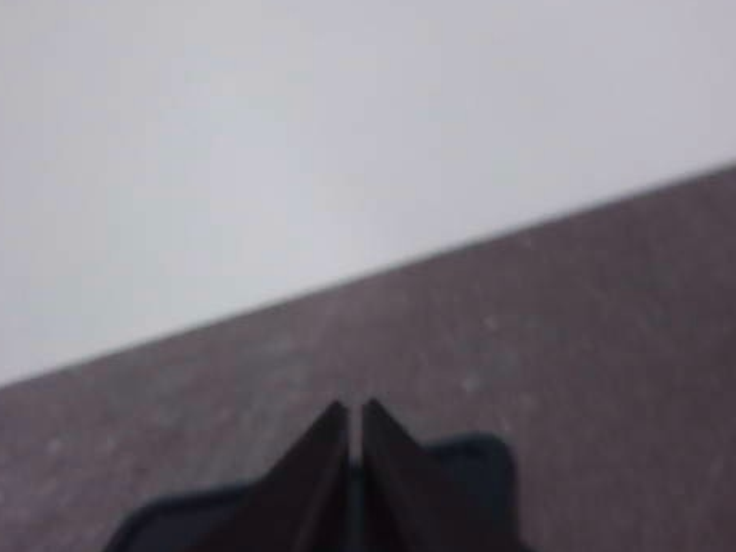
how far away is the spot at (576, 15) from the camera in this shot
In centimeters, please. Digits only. 65.6
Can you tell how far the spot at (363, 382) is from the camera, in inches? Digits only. 22.5
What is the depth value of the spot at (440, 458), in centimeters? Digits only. 43.9
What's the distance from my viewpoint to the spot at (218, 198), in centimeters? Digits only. 77.4
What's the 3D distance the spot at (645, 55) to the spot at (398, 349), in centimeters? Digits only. 35.4
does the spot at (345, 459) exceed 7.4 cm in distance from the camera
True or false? true
